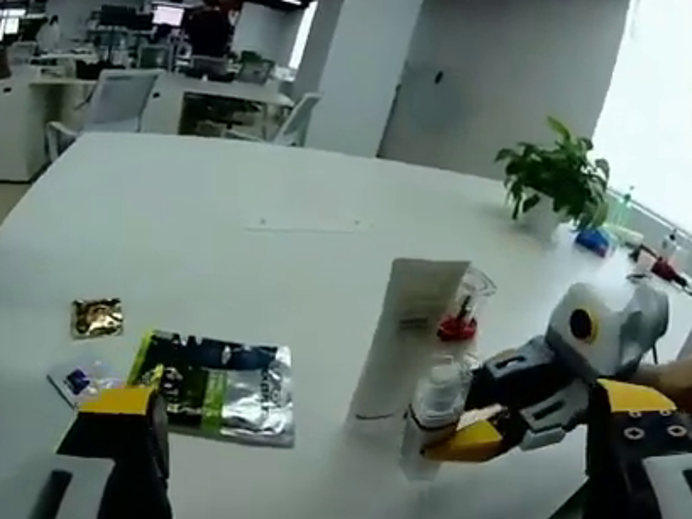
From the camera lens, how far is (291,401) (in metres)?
0.324

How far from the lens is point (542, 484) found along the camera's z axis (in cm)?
26.9

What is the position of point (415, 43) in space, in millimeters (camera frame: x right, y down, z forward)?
(773, -2520, 3577)

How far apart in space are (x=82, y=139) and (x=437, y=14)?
152.69 inches

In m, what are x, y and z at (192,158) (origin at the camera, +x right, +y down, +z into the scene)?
(-0.405, -0.253, 0.845)

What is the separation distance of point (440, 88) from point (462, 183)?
2485mm

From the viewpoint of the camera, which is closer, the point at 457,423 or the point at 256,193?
the point at 457,423

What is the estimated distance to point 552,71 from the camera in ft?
7.298

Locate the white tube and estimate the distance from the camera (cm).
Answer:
(403, 337), 24.5 cm

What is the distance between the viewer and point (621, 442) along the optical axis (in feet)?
0.201

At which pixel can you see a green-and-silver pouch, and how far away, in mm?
[217,387], 308 mm

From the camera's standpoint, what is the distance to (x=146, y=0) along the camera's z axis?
4.502 metres

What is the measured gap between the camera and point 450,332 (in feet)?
0.869

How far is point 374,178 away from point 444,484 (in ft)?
3.024

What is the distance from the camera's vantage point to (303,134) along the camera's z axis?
2.949 metres

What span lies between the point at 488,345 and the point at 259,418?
326 millimetres

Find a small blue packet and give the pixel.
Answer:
(82, 381)

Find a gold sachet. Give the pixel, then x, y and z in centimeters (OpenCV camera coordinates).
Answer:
(97, 315), at (-28.3, 6.9, 33.1)

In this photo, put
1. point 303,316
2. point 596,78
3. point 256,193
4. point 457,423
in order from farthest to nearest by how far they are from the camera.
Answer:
point 596,78 > point 256,193 > point 303,316 > point 457,423

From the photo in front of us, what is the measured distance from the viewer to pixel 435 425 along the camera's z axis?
0.647ft

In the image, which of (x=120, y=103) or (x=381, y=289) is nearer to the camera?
(x=381, y=289)

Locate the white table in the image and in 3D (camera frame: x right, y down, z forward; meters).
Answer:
(254, 244), at (-0.146, -0.023, 0.561)
